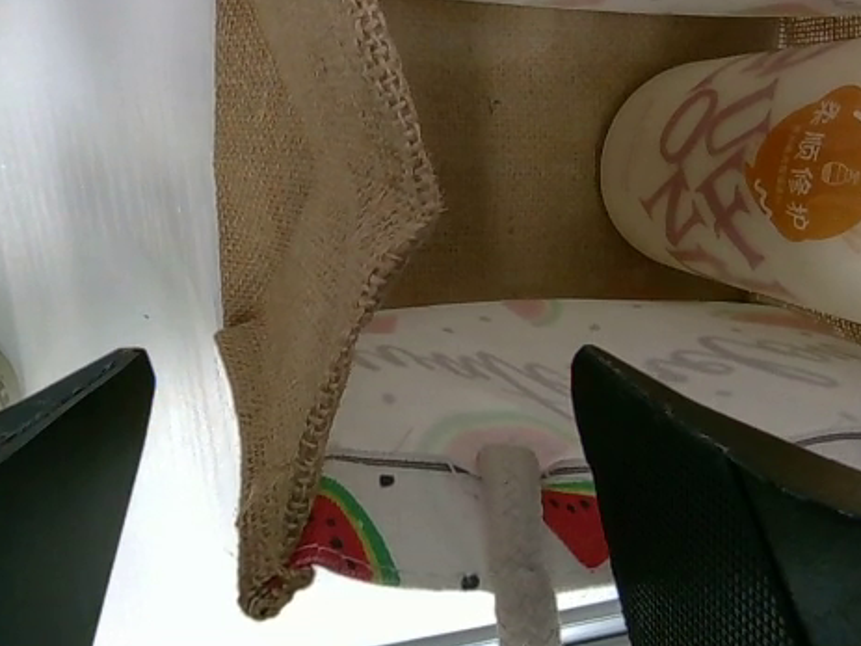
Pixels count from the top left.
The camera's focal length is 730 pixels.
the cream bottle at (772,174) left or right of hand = Right.
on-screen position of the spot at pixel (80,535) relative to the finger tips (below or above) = Below.
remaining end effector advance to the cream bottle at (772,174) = 6 cm.
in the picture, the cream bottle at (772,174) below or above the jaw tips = Above.
